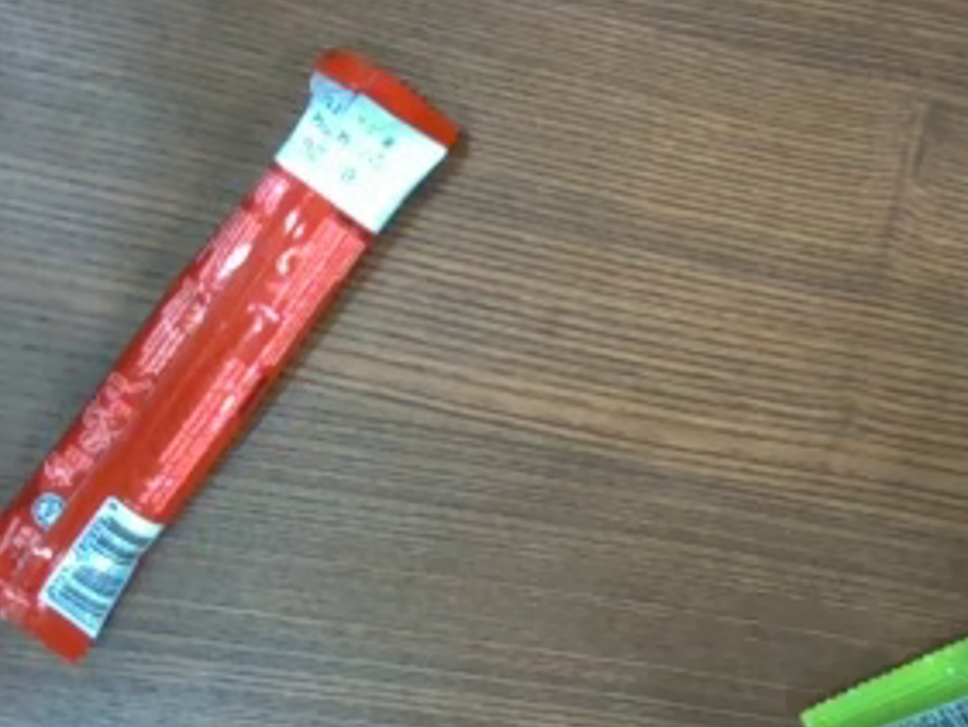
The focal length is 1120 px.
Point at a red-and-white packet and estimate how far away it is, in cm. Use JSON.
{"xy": [46, 570], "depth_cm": 25.4}
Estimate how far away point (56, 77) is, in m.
0.25
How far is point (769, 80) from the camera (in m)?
0.27
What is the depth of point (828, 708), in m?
0.28
